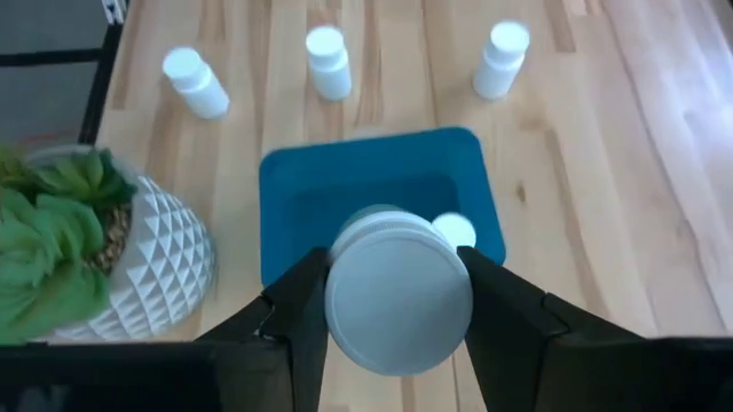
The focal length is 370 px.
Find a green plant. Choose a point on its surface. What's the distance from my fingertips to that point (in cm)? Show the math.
Where the fingertips would meet: at (400, 266), depth: about 10.9 cm
Green plant: at (54, 290), depth: about 20.3 cm
Ahead = object depth - fingertip depth = 20.3 - 10.9 = 9.4 cm
Right of the fingertips: about -18.1 cm
Down from the fingertips: about 3.0 cm
Distance = sqrt(ahead^2 + right^2 + down^2) = sqrt(9.4^2 + (-18.1)^2 + 3.0^2) = 20.6 cm
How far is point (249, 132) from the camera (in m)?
0.401
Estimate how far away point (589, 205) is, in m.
0.355
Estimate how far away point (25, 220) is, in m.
0.205
